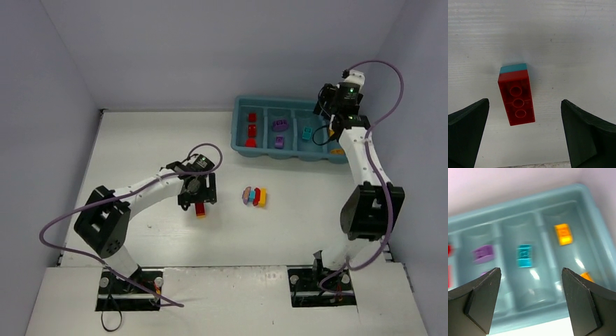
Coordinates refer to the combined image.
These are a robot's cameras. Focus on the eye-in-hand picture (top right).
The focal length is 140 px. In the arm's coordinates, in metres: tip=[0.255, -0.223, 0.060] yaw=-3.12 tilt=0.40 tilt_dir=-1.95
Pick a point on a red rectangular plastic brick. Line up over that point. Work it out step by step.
Red rectangular plastic brick: at (516, 95)
Where the gripper would land: (523, 100)
Gap right in the image ~ -0.007 m
Gap up in the image ~ 0.007 m
Image right, in the arm's axes = (cos(yaw), sin(yaw)) = (cos(-3.12), sin(-3.12)) = (-1.000, -0.022)
Image up, in the arm's axes = (-sin(yaw), cos(yaw)) = (0.022, -1.000)
Move = gap right * image right + gap up * image up = -0.007 * (-1.000, -0.022) + 0.007 * (0.022, -1.000) = (0.007, -0.007) m
New position = tip + move = (0.255, -0.223) + (0.007, -0.007) = (0.262, -0.230) m
Length of the move = sqrt(0.007**2 + (-0.007)**2) = 0.010 m
Lined up before the move (within 0.02 m)? 0.010 < 0.02, so yes
